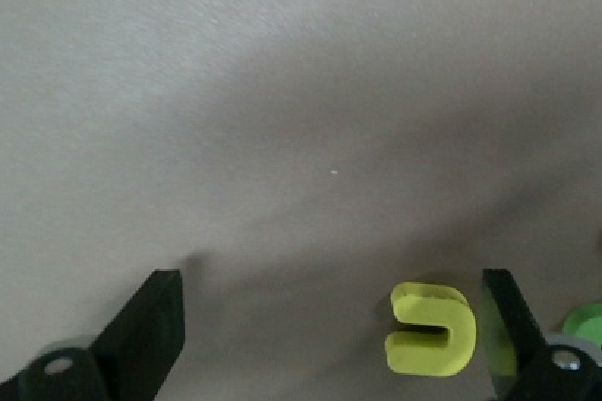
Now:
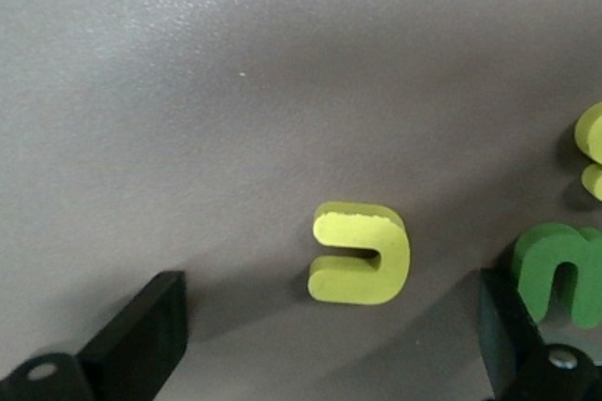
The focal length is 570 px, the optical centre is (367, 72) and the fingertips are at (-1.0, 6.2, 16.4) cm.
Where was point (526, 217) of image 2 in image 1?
[574, 298]
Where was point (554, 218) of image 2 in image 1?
[599, 300]
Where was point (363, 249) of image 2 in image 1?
[436, 327]
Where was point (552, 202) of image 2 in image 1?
[597, 286]
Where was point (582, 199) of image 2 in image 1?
out of view
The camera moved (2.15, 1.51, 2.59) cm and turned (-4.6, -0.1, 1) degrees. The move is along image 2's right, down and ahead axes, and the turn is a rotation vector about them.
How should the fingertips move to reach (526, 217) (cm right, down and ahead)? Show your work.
Same point in image 1: (574, 298)
Lens distortion: small
Without the rotation = (574, 298) rotated by (4.6, 0.1, -1) degrees = (573, 243)
Disparity in x = 573 - 526 = 47 px
Pixels from centre = 573 - 367 = 206 px
Depth = (focal length * move right - pixels from centre * move ahead) / disparity = (570 * 2.15 - 206 * 2.59) / 47 = (1225.5 - 533.54) / 47 = 691.96 / 47 = 14.7 cm
Right of the camera = (x - centre x) * depth / focal length = (526 - 367) * 14.7 / 570 = 4.1 cm
Down from the camera = (y - centre y) * depth / focal length = (217 - 72) * 14.7 / 570 = 3.7 cm
From the fingertips = (right, down, depth) - fingertips = (4.1, 3.7, 14.7) - (-1.0, 6.2, 16.4) = (5.1, -2.5, -1.7) cm
Would closing now pinch that exact spot? no
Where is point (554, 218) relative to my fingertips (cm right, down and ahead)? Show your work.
Same point in image 1: (599, 300)
Lens distortion: small
Without the rotation = (599, 300) rotated by (4.6, 0.1, -1) degrees = (597, 245)
Disparity in x = 597 - 554 = 43 px
Pixels from centre = 597 - 367 = 230 px
Depth = (focal length * move right - pixels from centre * move ahead) / disparity = (570 * 2.15 - 230 * 2.59) / 43 = (1225.5 - 595.7) / 43 = 629.8 / 43 = 14.6 cm
Right of the camera = (x - centre x) * depth / focal length = (554 - 367) * 14.6 / 570 = 4.8 cm
Down from the camera = (y - centre y) * depth / focal length = (218 - 72) * 14.6 / 570 = 3.7 cm
From the fingertips = (right, down, depth) - fingertips = (4.8, 3.7, 14.6) - (-1.0, 6.2, 16.4) = (5.8, -2.5, -1.8) cm
Would closing now pinch that exact spot? no
